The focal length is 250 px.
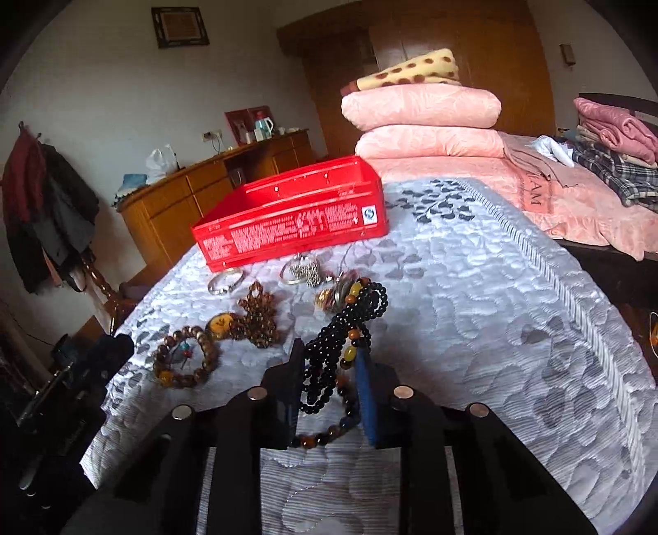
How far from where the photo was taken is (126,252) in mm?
1453

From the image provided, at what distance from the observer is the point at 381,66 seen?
2368mm

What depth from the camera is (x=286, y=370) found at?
0.088 meters

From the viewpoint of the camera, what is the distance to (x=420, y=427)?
5.7 centimetres

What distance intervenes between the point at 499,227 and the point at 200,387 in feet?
1.144

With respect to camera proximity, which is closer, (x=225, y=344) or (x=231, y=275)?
(x=225, y=344)

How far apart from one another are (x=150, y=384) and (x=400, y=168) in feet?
2.972

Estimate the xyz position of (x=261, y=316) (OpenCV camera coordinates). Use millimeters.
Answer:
(-56, 29, 202)

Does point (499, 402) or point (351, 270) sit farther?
point (351, 270)

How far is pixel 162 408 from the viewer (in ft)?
0.485

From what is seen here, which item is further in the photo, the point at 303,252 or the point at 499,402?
the point at 303,252

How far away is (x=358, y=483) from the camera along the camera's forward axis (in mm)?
92

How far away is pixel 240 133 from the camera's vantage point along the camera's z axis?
2.317 metres

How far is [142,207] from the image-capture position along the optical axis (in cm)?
119.3

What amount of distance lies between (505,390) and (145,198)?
5.691 ft

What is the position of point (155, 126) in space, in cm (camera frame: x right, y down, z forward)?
(-147.1, -130.8, 146.1)

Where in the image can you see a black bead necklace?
(341,337)

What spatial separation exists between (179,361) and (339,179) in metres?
0.413
